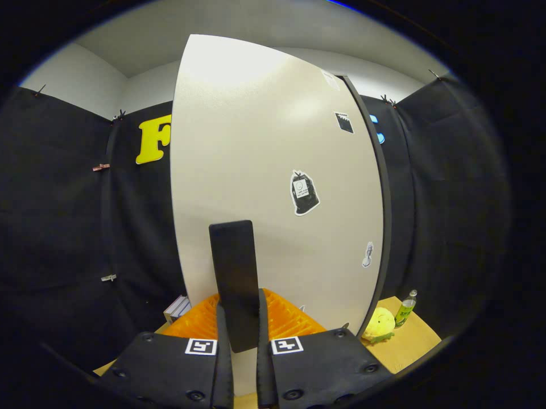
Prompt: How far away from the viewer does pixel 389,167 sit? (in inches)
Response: 34.6 inches

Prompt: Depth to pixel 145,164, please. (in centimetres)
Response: 71.6 centimetres

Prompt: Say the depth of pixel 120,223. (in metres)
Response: 0.673 metres

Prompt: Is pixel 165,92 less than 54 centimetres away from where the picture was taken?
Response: nope

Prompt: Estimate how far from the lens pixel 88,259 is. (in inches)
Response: 18.9 inches

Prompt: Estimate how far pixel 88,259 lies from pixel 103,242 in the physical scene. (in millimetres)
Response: 135 millimetres

